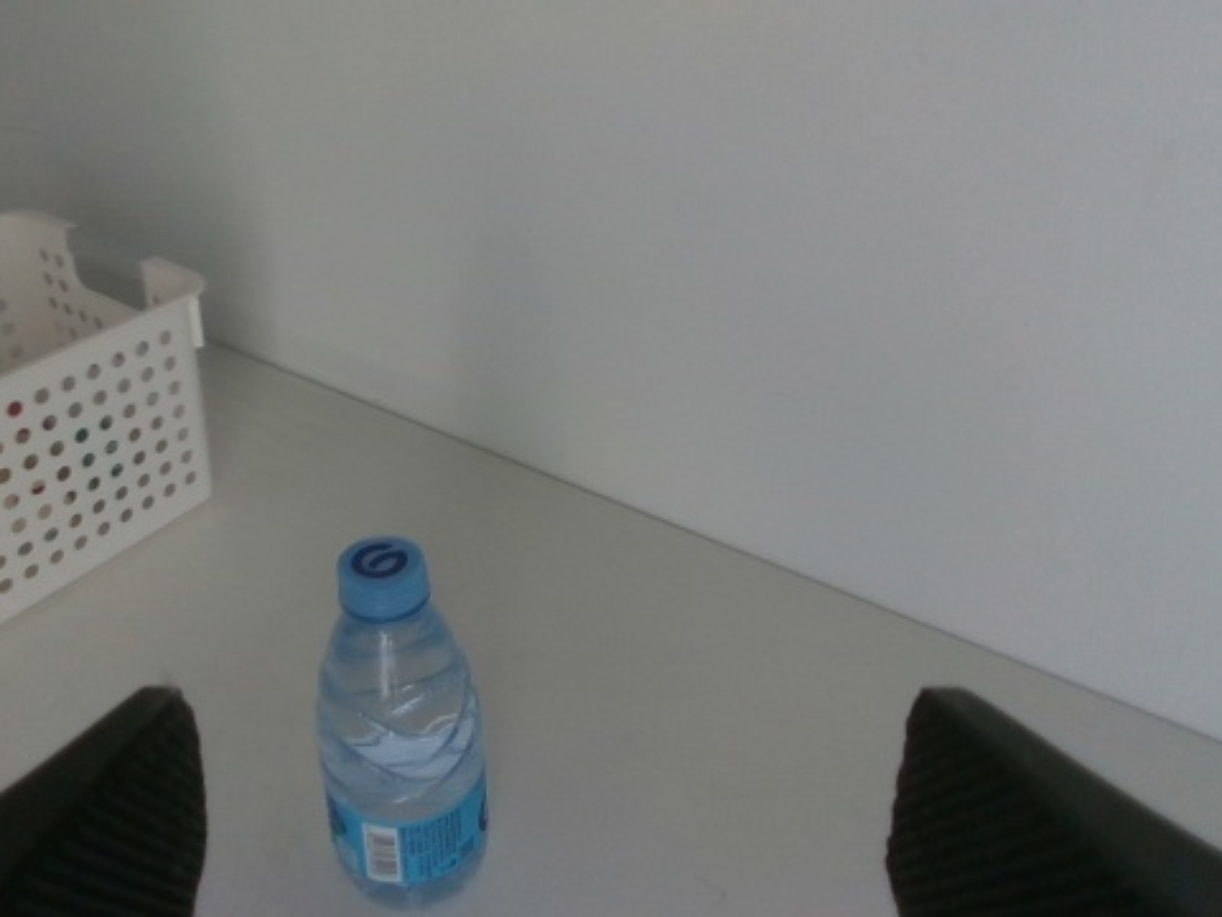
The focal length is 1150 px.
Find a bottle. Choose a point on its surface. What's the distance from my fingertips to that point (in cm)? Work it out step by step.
Where the fingertips would meet: at (547, 774), depth ~ 11.9 cm
Bottle: at (400, 717), depth ~ 40.4 cm
Forward = object depth - fingertip depth = 40.4 - 11.9 = 28.5 cm
Right of the fingertips ~ -3.4 cm
Down from the fingertips ~ 5.7 cm
Distance = sqrt(forward**2 + right**2 + down**2) = sqrt(28.5**2 + (-3.4)**2 + 5.7**2) = 29.3 cm
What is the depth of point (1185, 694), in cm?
54.2
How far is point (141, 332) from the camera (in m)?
0.605
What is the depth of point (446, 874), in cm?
45.8
